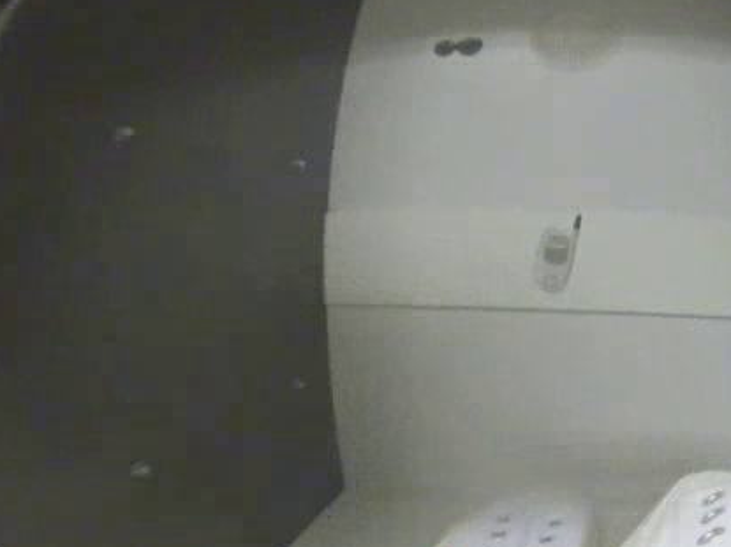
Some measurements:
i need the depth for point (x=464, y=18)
15.3 in
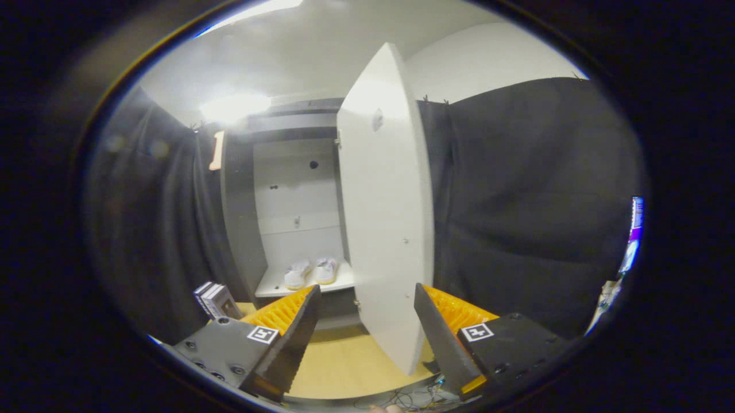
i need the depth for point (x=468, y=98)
30.1 in
